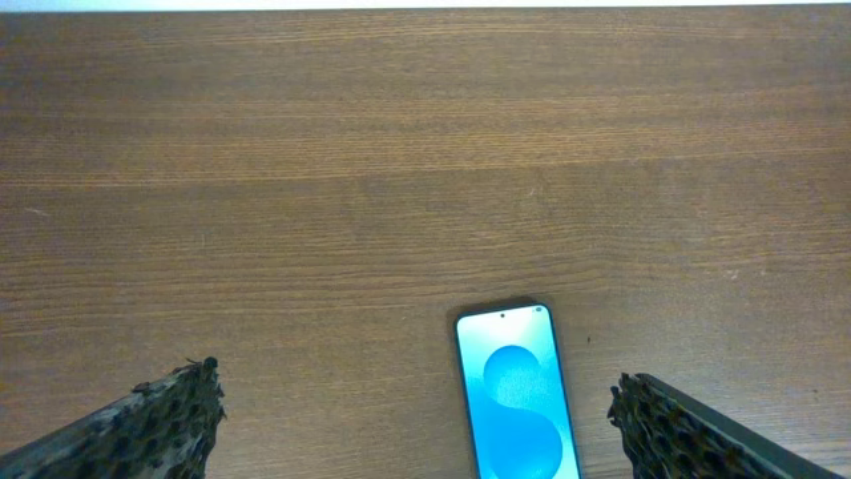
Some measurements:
Which direction along each gripper axis, and how far, to get the fingertips on the phone at <519, 411>? Reply in plain English.
69 millimetres right, 182 millimetres down and 160 millimetres forward in the hand's frame.
